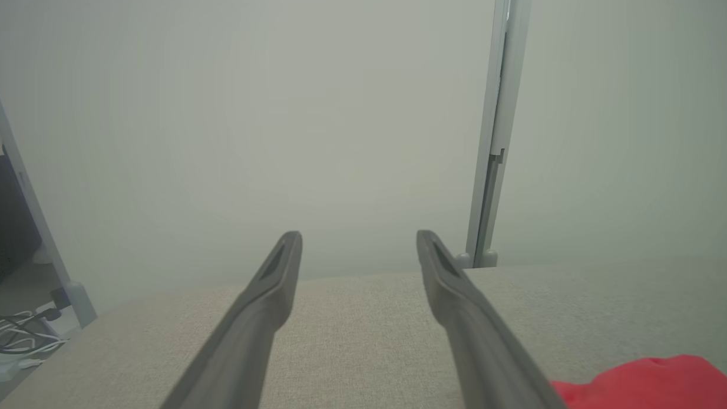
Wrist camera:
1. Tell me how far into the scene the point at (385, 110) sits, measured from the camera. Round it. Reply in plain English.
Along the camera's viewing axis, the point at (385, 110) is 62 centimetres out.
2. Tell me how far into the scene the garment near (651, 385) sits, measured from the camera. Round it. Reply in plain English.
Along the camera's viewing axis, the garment near (651, 385) is 20 centimetres out.
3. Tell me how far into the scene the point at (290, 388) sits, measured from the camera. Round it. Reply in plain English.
Along the camera's viewing axis, the point at (290, 388) is 25 centimetres out.
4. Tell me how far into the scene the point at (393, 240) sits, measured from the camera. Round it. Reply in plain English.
Along the camera's viewing axis, the point at (393, 240) is 71 centimetres out.
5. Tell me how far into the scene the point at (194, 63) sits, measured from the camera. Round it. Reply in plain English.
Along the camera's viewing axis, the point at (194, 63) is 55 centimetres out.
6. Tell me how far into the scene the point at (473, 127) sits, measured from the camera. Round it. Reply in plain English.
Along the camera's viewing axis, the point at (473, 127) is 65 centimetres out.
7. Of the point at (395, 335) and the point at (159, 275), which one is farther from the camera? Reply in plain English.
Given the point at (159, 275) and the point at (395, 335), the farther one from the lens is the point at (159, 275).
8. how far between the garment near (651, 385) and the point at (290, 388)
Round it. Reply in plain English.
A straight line from the garment near (651, 385) to the point at (290, 388) would be 29 centimetres long.
